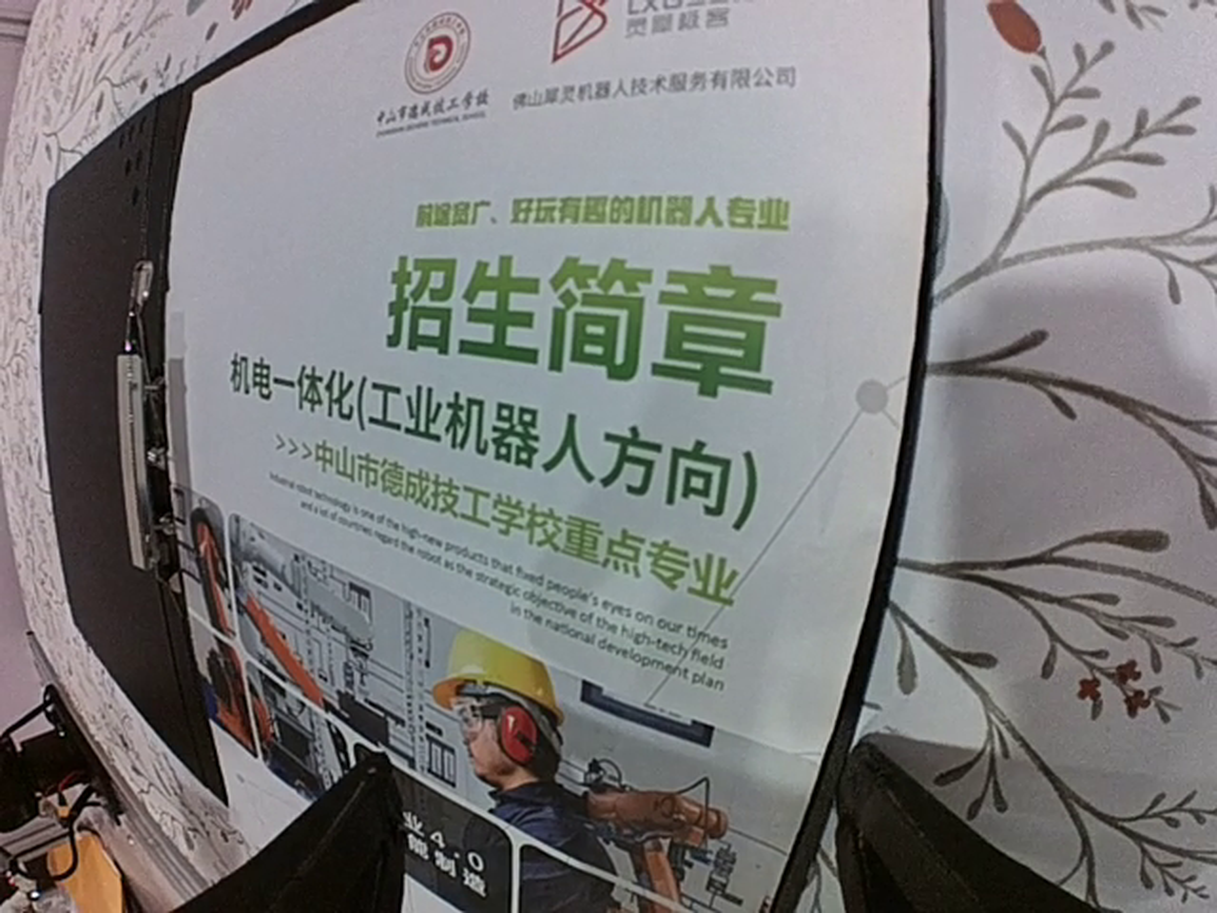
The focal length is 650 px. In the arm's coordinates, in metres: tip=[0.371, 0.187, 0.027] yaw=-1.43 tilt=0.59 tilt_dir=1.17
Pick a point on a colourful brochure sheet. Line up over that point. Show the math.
Colourful brochure sheet: pixel (571, 381)
Where the gripper would land: (663, 742)
Offset right in the picture ≈ -0.016 m
Offset up in the picture ≈ 0.062 m
Picture right, in the arm's axes = (cos(yaw), sin(yaw)) = (cos(-1.43), sin(-1.43)) = (0.140, -0.990)
Picture up, in the arm's axes = (-sin(yaw), cos(yaw)) = (0.990, 0.140)
Move = offset right × picture right + offset up × picture up = -0.016 × (0.140, -0.990) + 0.062 × (0.990, 0.140) = (0.059, 0.025) m
Goal = tip + move = (0.371, 0.187) + (0.059, 0.025) = (0.430, 0.212) m
Distance to move = √(0.059² + 0.025²) = 0.064 m
Lined up before moving (within 0.02 m)? 0.064 ≥ 0.02, so no
